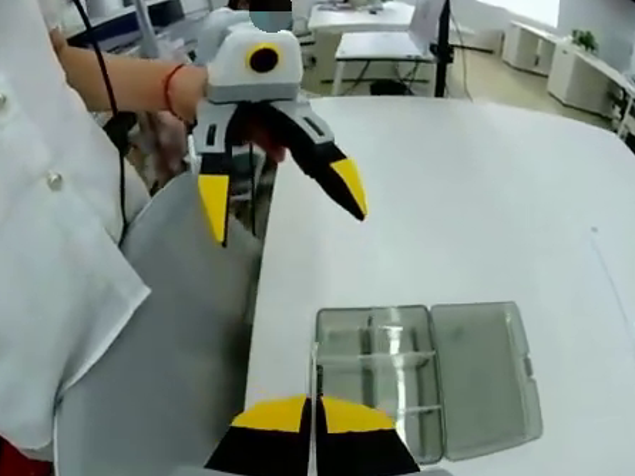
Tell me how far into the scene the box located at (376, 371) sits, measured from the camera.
Depth: 29.3 cm.

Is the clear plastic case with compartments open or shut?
The case is open.

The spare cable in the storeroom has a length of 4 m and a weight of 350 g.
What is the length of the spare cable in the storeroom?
The spare cable is 4 m long.

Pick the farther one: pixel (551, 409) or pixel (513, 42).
That's pixel (513, 42).

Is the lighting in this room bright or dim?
Bright

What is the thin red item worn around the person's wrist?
Bracelet

